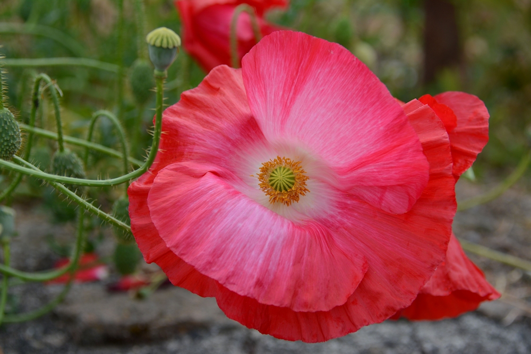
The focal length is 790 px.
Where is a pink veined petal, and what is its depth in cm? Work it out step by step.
Pixel: (379, 253)
Edge pixels: (282, 338), (452, 179)
Apparent size = √((452 - 282)² + (338 - 179)²) = 233 px
Actual size ≈ 6.1 cm
Distance = focal length · actual size / apparent size = 790 · 6.1 / 233 = 20.7 cm
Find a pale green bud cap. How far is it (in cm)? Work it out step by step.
Pixel: (162, 47)
Edge pixels: (162, 71), (163, 27)
Apparent size = √((163 - 162)² + (71 - 27)²) = 44 px
Actual size ≈ 1.2 cm
Distance = focal length · actual size / apparent size = 790 · 1.2 / 44 = 21.5 cm
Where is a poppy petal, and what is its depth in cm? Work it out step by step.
Pixel: (251, 241)
Edge pixels: (151, 189), (351, 292)
Apparent size = √((351 - 151)² + (292 - 189)²) = 225 px
Actual size ≈ 5.7 cm
Distance = focal length · actual size / apparent size = 790 · 5.7 / 225 = 20.0 cm
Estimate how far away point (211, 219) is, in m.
0.20
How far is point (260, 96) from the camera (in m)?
0.21
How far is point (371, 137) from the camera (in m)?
0.20
